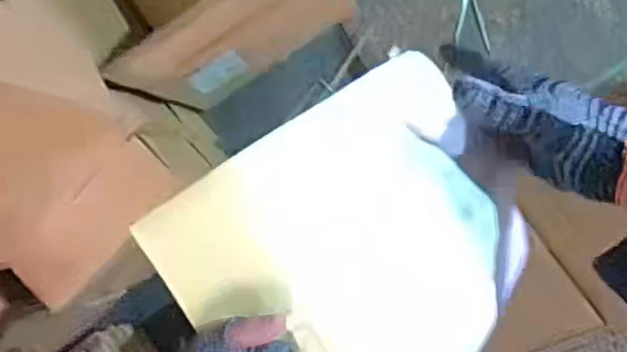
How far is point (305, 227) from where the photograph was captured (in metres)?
0.428

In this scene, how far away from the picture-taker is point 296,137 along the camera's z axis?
0.432m

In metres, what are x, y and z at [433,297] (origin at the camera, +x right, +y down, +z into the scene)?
(0.084, 0.085, 0.471)

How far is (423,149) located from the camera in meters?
0.486

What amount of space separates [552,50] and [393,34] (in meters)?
0.344

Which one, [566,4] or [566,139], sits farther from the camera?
[566,4]

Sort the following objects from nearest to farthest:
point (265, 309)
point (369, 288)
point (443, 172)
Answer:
1. point (265, 309)
2. point (369, 288)
3. point (443, 172)

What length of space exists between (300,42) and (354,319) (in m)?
1.106

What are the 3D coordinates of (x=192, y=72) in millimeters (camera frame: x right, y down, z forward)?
(-212, -181, 1240)

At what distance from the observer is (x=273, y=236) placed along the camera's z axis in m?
0.411

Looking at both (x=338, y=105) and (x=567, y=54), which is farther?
(x=567, y=54)

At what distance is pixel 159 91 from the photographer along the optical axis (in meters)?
1.196

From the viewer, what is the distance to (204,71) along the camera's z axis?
1267 millimetres

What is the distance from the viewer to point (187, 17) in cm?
117.7

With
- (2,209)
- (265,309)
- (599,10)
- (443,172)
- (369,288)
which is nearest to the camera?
(265,309)

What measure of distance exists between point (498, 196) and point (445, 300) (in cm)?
10.0

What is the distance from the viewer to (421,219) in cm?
47.9

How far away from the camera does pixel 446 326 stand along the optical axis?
470mm

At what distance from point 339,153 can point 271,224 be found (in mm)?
72

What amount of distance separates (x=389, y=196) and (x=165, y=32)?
796 mm

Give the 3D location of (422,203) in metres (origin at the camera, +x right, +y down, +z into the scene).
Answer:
(0.077, 0.020, 0.481)

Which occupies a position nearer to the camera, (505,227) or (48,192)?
(505,227)

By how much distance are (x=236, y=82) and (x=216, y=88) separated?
6.5 centimetres
